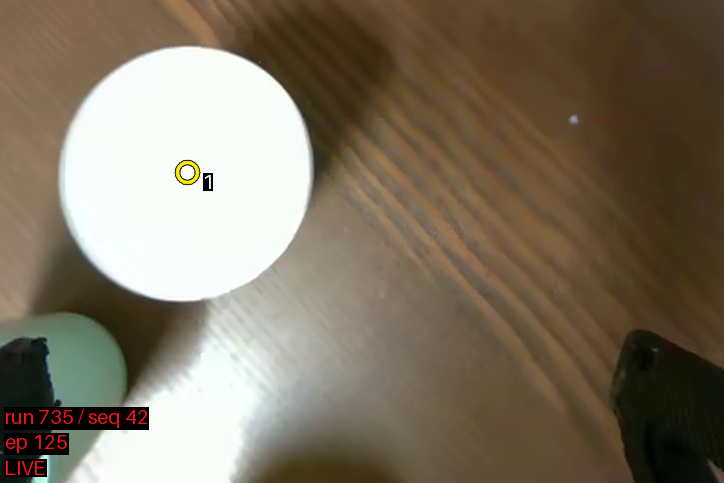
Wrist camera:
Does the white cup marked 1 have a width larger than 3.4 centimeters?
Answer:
Yes.
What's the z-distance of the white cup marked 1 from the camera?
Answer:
Roughly 18.5 centimeters.
